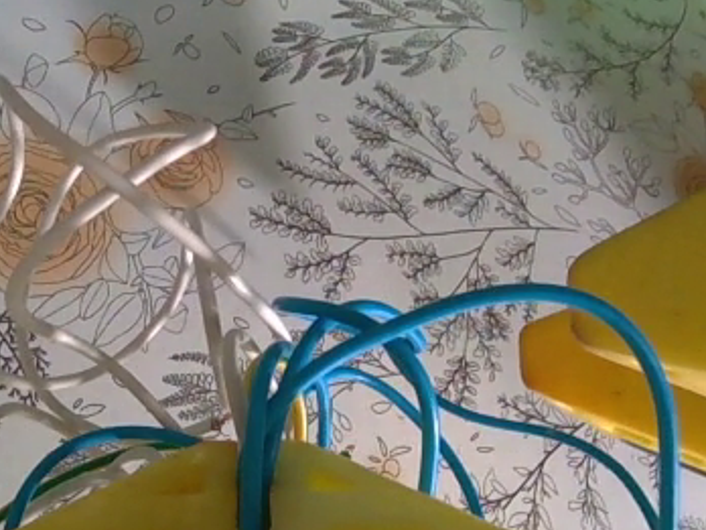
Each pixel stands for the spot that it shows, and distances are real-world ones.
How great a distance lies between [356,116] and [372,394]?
0.09 m

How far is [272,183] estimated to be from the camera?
223 millimetres

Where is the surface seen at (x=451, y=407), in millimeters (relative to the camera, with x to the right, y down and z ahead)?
(26, 39, 227)

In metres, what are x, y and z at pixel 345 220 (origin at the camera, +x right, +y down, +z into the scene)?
(-0.003, -0.013, 0.232)

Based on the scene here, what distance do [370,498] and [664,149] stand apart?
281 millimetres

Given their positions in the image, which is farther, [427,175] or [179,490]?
[427,175]

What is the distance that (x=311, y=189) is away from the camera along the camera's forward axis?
22.9cm

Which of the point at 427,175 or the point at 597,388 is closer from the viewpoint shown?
the point at 597,388

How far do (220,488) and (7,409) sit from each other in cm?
10.3

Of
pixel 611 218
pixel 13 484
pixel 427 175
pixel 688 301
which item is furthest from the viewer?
pixel 611 218

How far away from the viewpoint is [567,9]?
32.6cm

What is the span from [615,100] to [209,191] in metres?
0.18

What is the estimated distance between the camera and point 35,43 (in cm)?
19.8

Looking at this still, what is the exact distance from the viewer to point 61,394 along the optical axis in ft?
0.57

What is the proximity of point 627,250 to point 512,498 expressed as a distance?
124 mm

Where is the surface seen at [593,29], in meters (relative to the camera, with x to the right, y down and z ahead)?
(0.097, -0.096, 0.330)

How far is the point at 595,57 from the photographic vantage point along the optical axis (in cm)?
32.3

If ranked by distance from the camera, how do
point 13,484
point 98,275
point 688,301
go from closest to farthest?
point 688,301
point 13,484
point 98,275

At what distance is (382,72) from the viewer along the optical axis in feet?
0.85

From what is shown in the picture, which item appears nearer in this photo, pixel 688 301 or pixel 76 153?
pixel 688 301

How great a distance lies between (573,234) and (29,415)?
7.41 inches

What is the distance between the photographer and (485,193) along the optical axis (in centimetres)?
26.5

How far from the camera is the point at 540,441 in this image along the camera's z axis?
24.2 cm
